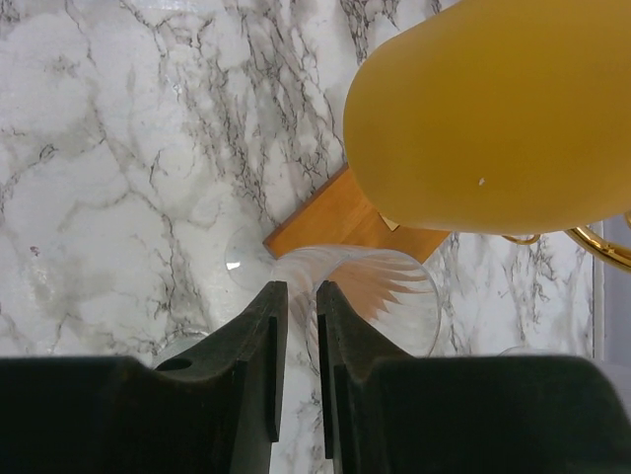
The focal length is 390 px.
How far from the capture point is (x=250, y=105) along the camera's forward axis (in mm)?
319

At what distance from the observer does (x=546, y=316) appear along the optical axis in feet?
1.547

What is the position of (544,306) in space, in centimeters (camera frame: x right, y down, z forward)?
(27.7, 8.2, 46.9)

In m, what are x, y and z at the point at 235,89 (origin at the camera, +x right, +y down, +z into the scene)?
(-0.067, -0.122, 0.314)

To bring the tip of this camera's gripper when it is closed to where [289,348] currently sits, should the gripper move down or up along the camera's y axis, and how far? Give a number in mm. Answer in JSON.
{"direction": "down", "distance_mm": 78}

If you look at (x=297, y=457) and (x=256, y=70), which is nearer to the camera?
(x=256, y=70)

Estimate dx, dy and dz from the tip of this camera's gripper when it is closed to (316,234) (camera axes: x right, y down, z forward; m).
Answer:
(0.005, -0.023, 0.176)

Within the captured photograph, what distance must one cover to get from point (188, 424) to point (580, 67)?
3.90 inches

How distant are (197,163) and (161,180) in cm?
3.1

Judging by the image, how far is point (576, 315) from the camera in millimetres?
494

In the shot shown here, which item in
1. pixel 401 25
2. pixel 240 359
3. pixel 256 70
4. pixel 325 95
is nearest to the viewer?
pixel 240 359

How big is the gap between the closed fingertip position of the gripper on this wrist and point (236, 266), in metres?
0.185

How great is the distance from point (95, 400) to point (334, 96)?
0.347m

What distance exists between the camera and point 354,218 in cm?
33.7

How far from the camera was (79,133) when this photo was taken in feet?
0.902

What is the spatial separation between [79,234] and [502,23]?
291mm

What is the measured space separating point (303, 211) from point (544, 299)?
1.112 feet

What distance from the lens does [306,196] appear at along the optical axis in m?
0.343

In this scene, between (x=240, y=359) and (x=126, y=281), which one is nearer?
(x=240, y=359)

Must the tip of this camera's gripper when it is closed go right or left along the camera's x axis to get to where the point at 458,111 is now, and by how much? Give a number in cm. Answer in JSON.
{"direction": "right", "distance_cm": 4.3}

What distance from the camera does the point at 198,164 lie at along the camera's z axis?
30.7 centimetres

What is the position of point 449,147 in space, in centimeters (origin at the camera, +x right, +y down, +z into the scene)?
(3.6, -2.5, 10.5)

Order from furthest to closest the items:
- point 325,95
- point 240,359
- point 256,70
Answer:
point 325,95, point 256,70, point 240,359

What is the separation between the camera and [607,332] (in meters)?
0.517

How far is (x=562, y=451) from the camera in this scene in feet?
0.096

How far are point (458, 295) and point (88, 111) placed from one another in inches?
14.92

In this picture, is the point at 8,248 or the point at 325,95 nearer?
the point at 8,248
